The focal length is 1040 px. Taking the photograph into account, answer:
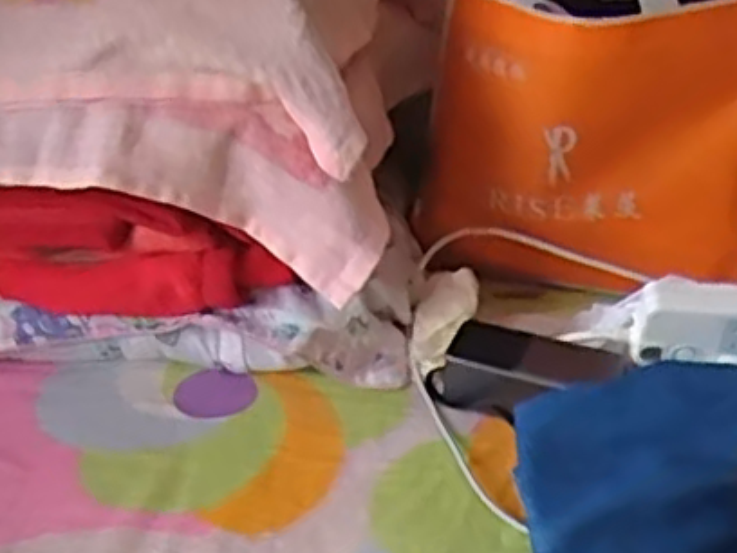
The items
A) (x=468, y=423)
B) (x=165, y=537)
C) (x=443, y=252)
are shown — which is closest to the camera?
(x=165, y=537)

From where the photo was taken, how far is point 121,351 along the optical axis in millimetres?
835

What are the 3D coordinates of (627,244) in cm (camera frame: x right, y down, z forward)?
(20.3, -2.4, 83.1)

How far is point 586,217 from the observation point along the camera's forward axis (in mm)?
821

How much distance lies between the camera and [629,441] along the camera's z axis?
65.5 centimetres

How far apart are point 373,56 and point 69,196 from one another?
0.834ft

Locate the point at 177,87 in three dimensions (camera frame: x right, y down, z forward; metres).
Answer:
(-0.131, -0.128, 0.713)

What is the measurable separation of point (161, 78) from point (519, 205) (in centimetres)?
29.0

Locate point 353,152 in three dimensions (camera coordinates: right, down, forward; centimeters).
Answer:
(-1.1, -8.3, 71.3)

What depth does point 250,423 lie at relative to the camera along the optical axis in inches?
30.36

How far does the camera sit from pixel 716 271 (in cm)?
83.9

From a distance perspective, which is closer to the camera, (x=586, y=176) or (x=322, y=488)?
(x=322, y=488)

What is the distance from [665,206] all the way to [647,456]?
244mm

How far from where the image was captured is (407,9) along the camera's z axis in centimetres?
91.1

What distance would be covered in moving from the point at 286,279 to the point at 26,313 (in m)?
0.213

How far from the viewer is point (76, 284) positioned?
0.798 m

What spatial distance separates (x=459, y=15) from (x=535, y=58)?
9.0 cm

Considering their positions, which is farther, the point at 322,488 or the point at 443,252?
the point at 443,252

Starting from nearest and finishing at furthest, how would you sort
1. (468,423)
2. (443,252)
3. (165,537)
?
(165,537) < (468,423) < (443,252)

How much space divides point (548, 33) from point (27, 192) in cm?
39.4

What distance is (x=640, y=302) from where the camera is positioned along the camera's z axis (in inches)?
29.68

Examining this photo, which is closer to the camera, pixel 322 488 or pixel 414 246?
pixel 322 488

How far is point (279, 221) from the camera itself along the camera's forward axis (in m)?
0.732
